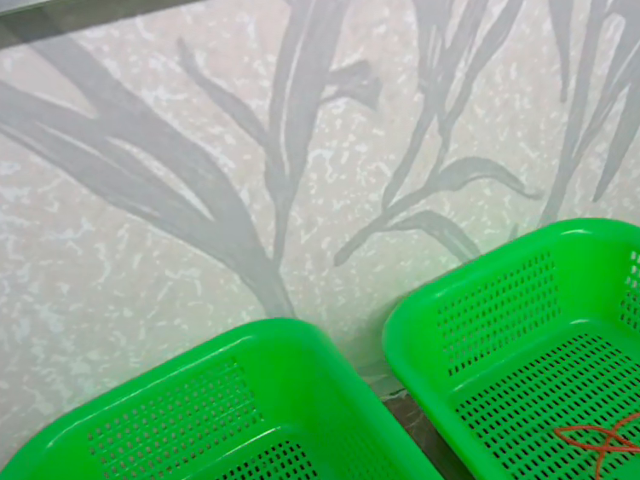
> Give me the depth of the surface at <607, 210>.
Roughly 23 in.
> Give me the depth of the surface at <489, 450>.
Roughly 18 in.
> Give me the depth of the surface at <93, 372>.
Roughly 20 in.
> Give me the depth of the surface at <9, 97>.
Roughly 16 in.
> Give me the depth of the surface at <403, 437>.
Roughly 15 in.
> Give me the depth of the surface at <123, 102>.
Roughly 16 in.
